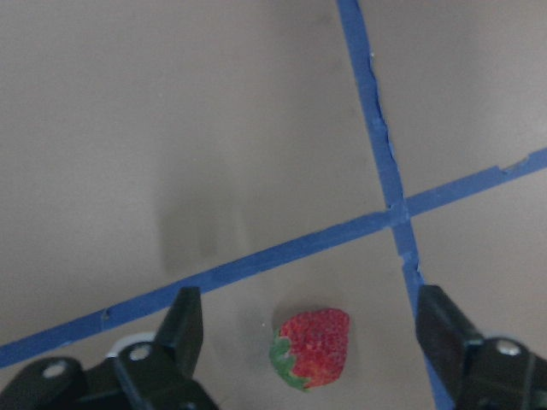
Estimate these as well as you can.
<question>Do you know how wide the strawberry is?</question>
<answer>Maybe 3.2 cm.</answer>
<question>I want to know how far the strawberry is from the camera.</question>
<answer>The depth is 16.3 cm.</answer>
